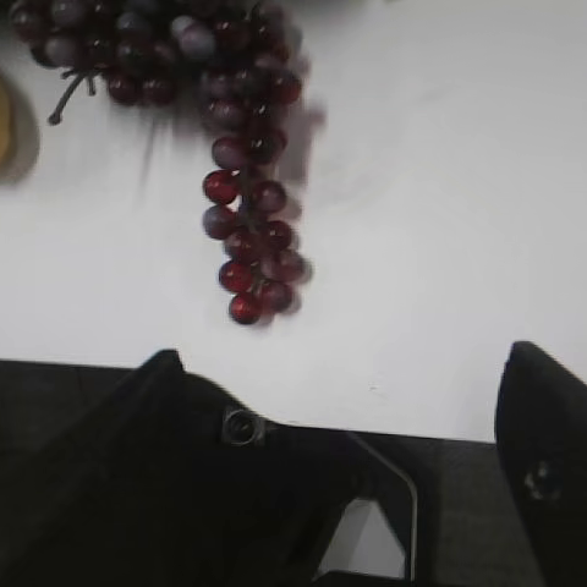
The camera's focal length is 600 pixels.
[request] From the wrist camera view, is the grape at pixel x=245, y=184 on the gripper's left side? Yes or no?
[reply] Yes
[request] Let me know the depth of the grape at pixel x=245, y=184.
[reply] About 29.6 cm
